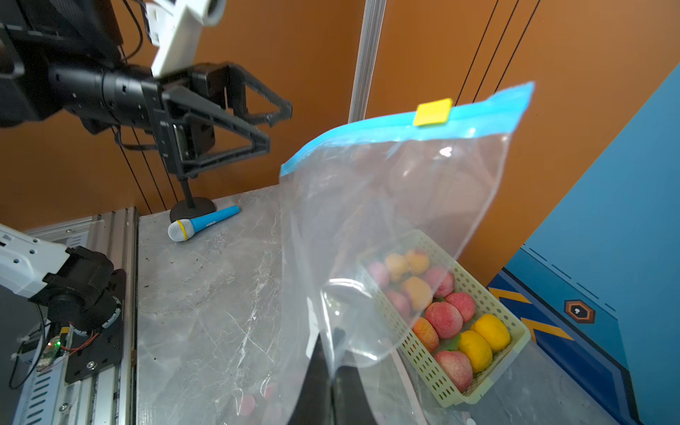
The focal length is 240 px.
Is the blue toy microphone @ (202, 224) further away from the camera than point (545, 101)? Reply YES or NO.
YES.

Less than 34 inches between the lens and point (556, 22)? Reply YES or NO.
YES.

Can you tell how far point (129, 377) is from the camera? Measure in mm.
Approximately 401 millimeters.

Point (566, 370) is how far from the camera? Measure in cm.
Approximately 50.3 centimeters.

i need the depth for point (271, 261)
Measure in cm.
Approximately 59.4 centimeters.

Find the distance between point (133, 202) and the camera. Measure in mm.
Approximately 669 millimeters.

